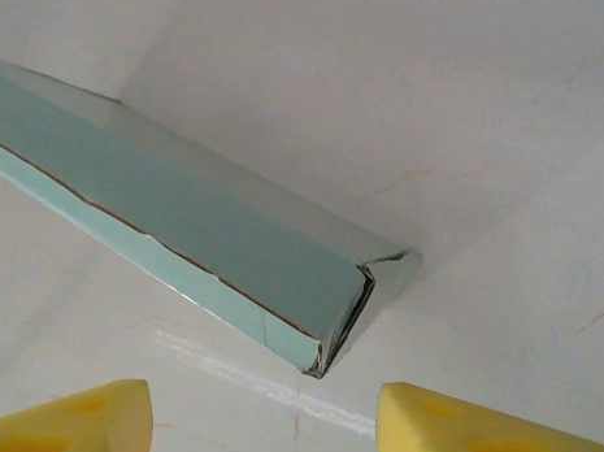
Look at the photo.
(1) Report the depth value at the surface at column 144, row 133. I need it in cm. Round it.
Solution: 25 cm
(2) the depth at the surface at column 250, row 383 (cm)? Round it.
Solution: 28 cm
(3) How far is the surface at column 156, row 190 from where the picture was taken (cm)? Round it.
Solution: 15 cm
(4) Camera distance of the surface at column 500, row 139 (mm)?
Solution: 242 mm
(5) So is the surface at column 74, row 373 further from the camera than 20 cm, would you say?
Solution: yep
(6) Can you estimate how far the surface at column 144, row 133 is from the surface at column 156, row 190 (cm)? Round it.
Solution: 10 cm
